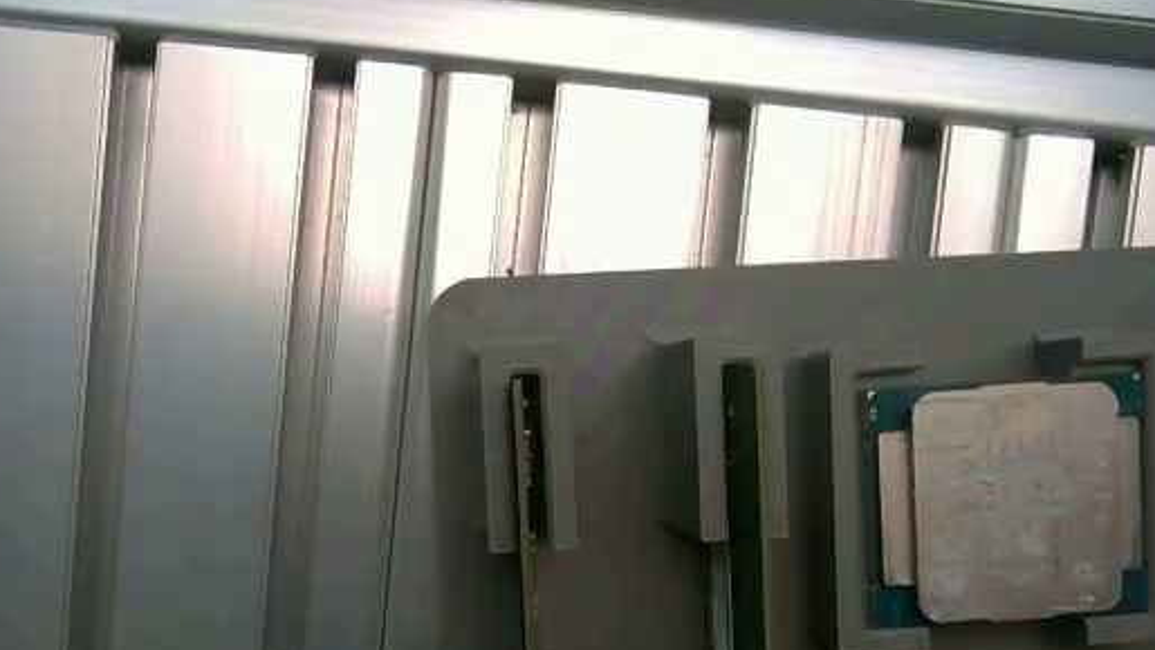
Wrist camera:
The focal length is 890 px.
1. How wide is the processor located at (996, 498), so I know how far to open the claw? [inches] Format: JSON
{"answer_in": 2}
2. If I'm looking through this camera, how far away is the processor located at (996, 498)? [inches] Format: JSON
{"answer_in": 6}
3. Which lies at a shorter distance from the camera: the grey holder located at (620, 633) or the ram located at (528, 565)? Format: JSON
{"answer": "ram"}
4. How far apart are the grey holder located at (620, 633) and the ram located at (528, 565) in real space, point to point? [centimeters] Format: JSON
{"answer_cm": 4}
